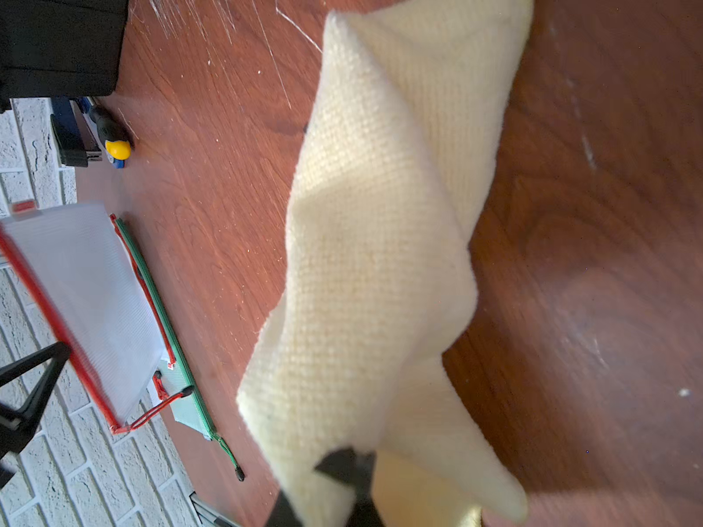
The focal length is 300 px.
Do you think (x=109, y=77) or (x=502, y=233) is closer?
(x=502, y=233)

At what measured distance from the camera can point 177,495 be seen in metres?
0.739

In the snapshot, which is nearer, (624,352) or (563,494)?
(624,352)

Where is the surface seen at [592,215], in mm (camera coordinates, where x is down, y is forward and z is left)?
(-14, 98, -75)

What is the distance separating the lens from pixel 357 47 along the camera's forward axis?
0.256ft

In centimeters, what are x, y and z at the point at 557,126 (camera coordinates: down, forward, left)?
(-4.0, 9.7, -6.4)

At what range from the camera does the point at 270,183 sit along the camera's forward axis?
0.189 meters

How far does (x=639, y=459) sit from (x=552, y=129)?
110mm

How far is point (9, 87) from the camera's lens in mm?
235

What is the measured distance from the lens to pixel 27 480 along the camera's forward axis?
0.581 metres

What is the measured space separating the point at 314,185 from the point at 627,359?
115mm

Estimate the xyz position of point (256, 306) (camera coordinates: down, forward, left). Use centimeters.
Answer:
(3.4, 24.8, 8.2)

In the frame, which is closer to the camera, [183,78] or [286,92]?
[286,92]

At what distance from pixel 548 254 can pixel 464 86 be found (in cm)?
6.2

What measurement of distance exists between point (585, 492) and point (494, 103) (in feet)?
0.473

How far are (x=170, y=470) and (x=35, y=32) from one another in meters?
0.889

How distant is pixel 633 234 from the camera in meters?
0.094

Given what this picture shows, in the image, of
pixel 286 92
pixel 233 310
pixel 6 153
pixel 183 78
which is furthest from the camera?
pixel 6 153

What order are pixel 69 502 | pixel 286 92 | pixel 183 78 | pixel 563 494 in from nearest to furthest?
1. pixel 563 494
2. pixel 286 92
3. pixel 183 78
4. pixel 69 502

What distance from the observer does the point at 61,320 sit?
0.315 m

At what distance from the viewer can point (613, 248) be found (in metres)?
0.098

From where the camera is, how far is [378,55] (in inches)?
3.16

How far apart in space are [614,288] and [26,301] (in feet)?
3.401
